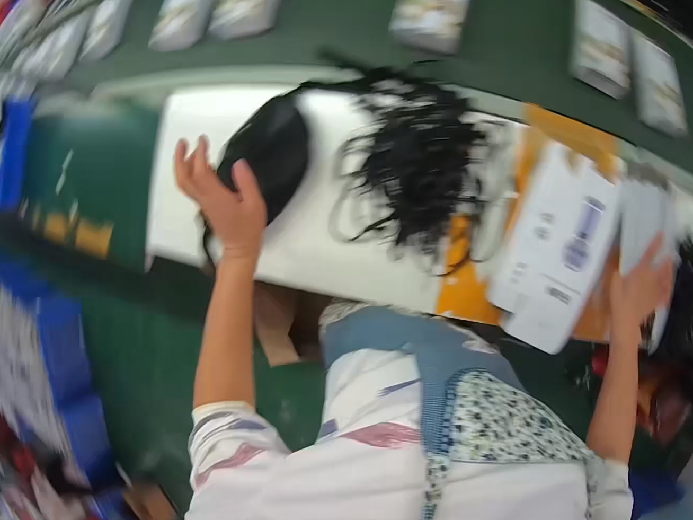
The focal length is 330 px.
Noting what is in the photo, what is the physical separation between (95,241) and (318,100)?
699 mm

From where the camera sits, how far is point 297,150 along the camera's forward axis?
0.53 m

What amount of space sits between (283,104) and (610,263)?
0.60 m

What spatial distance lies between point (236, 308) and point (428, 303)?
0.32 m

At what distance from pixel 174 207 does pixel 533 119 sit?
0.72 m

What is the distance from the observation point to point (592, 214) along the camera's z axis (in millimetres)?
383

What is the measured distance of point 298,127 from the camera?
0.52 m

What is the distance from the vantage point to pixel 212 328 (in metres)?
0.35

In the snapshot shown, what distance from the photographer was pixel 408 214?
52.1cm

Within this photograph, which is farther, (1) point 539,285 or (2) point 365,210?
(2) point 365,210

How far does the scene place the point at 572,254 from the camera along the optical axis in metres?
0.39

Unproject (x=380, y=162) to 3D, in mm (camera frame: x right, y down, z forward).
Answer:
(55, -161, 518)

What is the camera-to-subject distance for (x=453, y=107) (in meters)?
0.49

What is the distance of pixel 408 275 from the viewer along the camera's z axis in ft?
1.76

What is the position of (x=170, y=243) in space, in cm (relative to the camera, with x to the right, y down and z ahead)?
(-37.7, -3.3, 62.5)

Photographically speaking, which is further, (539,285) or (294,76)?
(294,76)

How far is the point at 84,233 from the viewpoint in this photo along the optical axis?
2.326 ft

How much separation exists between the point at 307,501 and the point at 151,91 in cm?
83.8

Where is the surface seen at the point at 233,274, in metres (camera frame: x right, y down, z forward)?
(-0.128, 0.016, 0.356)

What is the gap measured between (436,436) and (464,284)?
1.197ft
